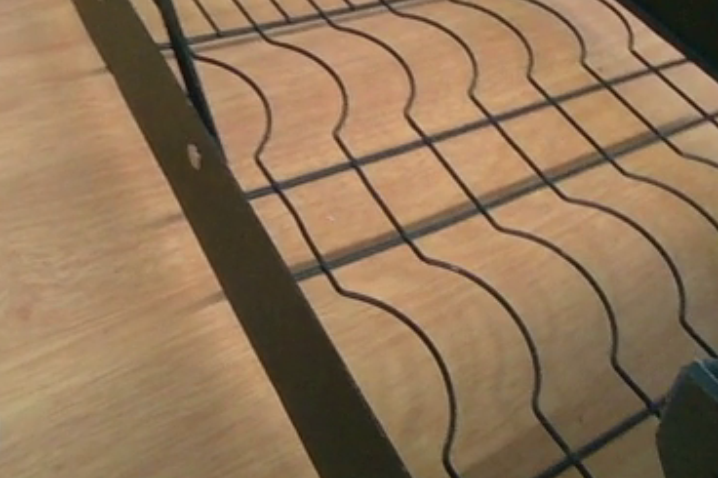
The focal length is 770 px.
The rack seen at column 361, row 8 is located 32 cm from the end effector's fingertips.
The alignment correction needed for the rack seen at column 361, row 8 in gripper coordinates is 2 cm right and 4 cm down.
